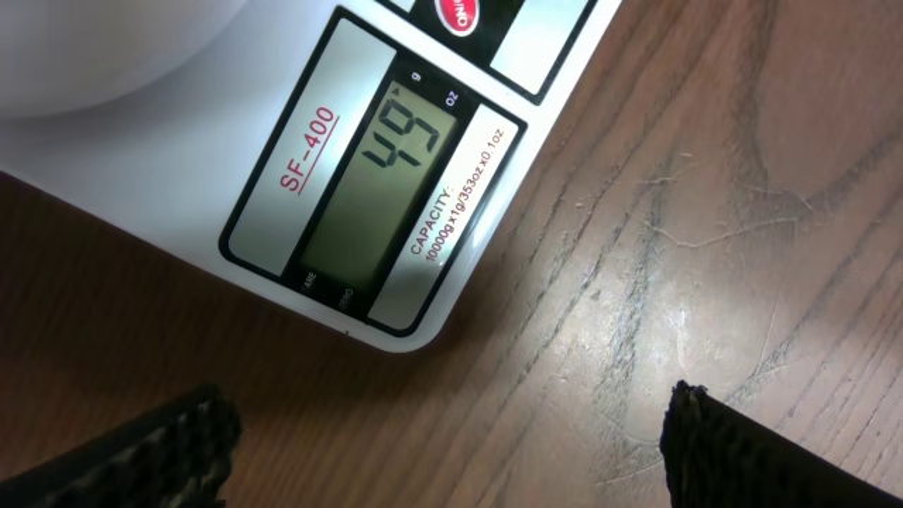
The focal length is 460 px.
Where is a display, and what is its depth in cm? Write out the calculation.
Position in the image: (409, 131)
Edge pixels: (336, 278), (427, 101)
Size in the image = √((427 − 336)² + (278 − 101)²) = 199 px
True size ≈ 5.3 cm
Depth = focal length × true size ÷ size in the image = 460 × 5.3 ÷ 199 = 12.3 cm
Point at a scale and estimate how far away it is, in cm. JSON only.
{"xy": [315, 162], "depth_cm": 11.8}
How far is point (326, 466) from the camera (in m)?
0.15
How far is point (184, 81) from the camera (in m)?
0.11
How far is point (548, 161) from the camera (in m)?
0.14
